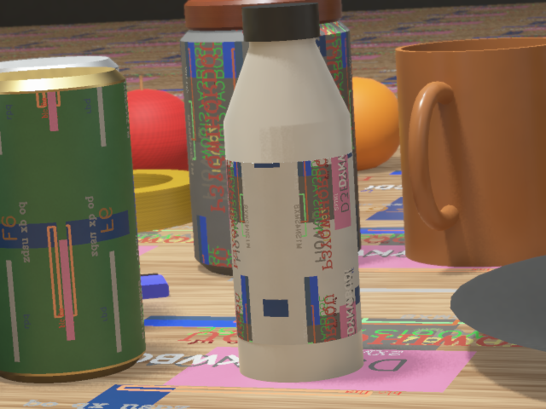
Question: What distance separates the plug at [153, 286] from the camera? Give it in meters. Just the number.
Answer: 0.853

Question: what depth is the can at [67, 227] at
Give it in meters. Just the number.
Answer: 0.688

Question: Compute the depth of the bottle at [292, 204] in camera coordinates. Give it in meters. Just the number.
Answer: 0.667

Question: How far off is the mug at [473, 150] from whoever took this picture? Give it in meters. Just the number.
Answer: 0.873

Question: Please determine how far apart the surface at [448, 157] and the plug at [153, 286] are. Give it in meters. Just the number.
Answer: 0.161

Question: In three-dimensional space, how far apart are the bottle at [292, 204] and the mug at [473, 150]? Give it in meters. Just the number.
Answer: 0.227

Question: Estimate the camera's range to the surface at [328, 260]. Give it in meters. Just the number.
Answer: 0.674

Question: whats closer to the camera the surface at [388, 216] or the surface at [448, 157]
Answer: surface at [448, 157]

